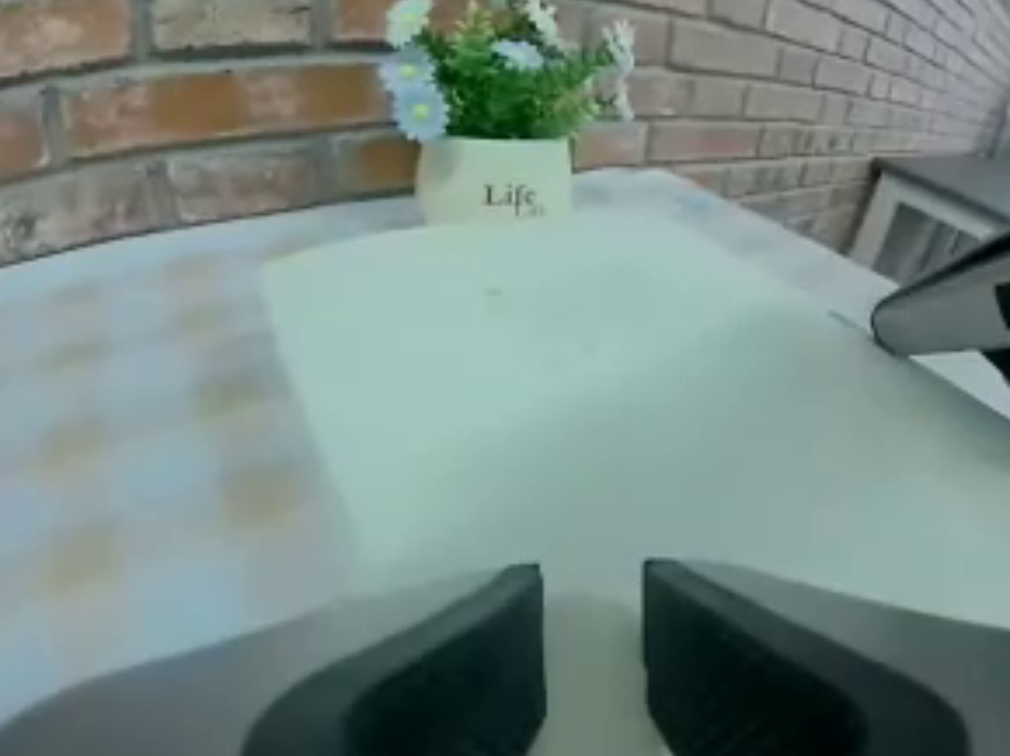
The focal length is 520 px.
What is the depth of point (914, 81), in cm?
104.2
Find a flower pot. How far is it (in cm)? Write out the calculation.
Pixel: (471, 182)
Endpoints: (416, 179), (569, 179)
Apparent size = 569 - 416 = 153 px
True size ≈ 11.5 cm
Depth = focal length · true size / apparent size = 520 · 11.5 / 153 = 39.1 cm
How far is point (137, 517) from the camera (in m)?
0.157
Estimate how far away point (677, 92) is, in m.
0.584
